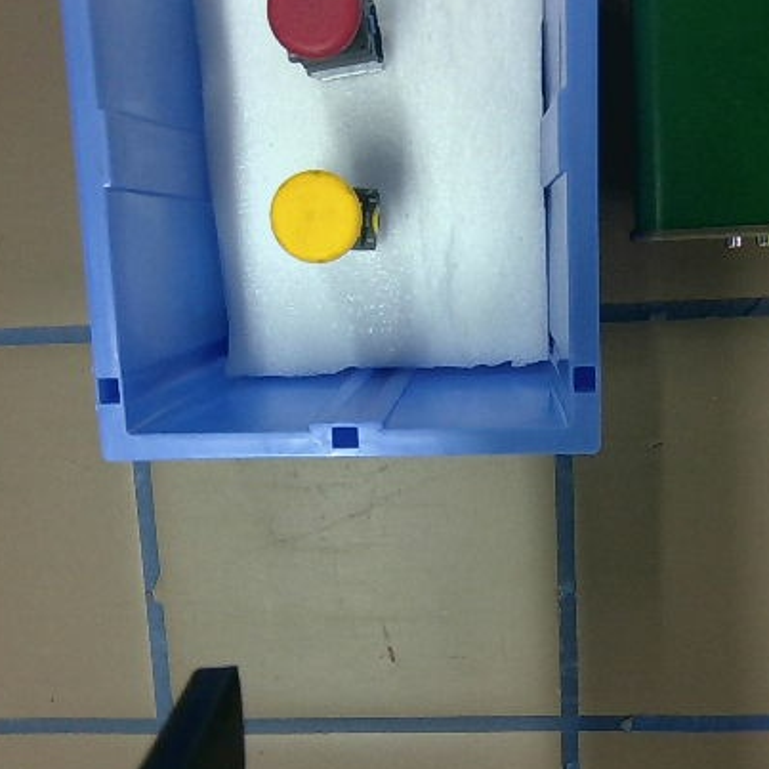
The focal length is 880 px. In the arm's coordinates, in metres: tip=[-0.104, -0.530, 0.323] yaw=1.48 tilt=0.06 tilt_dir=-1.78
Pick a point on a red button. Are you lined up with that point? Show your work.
Red button: at (313, 8)
Going straight down, the gripper lands at: (499, 410)
Error right in the picture ≈ -0.072 m
Error up in the picture ≈ 0.181 m
Picture right, in the arm's axes = (cos(yaw), sin(yaw)) = (cos(1.48), sin(1.48)) = (0.091, 0.996)
Picture up, in the arm's axes = (-sin(yaw), cos(yaw)) = (-0.996, 0.091)
Move = error right · picture right + error up · picture up = -0.072 · (0.091, 0.996) + 0.181 · (-0.996, 0.091) = (-0.187, -0.055) m
New position = tip + move = (-0.104, -0.530) + (-0.187, -0.055) = (-0.291, -0.585) m
Length of the move = √((-0.187)² + (-0.055)²) = 0.195 m
Lined up (within 0.02 m)? 0.195 ≥ 0.02, so no
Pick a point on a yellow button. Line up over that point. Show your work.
Yellow button: at (313, 208)
Going straight down, the gripper lands at: (499, 410)
Error right in the picture ≈ -0.076 m
Error up in the picture ≈ 0.103 m
Picture right, in the arm's axes = (cos(yaw), sin(yaw)) = (cos(1.48), sin(1.48)) = (0.091, 0.996)
Picture up, in the arm's axes = (-sin(yaw), cos(yaw)) = (-0.996, 0.091)
Move = error right · picture right + error up · picture up = -0.076 · (0.091, 0.996) + 0.103 · (-0.996, 0.091) = (-0.110, -0.066) m
New position = tip + move = (-0.104, -0.530) + (-0.110, -0.066) = (-0.214, -0.596) m
Length of the move = √((-0.110)² + (-0.066)²) = 0.128 m
Lined up already (within 0.02 m)? 0.128 ≥ 0.02, so no
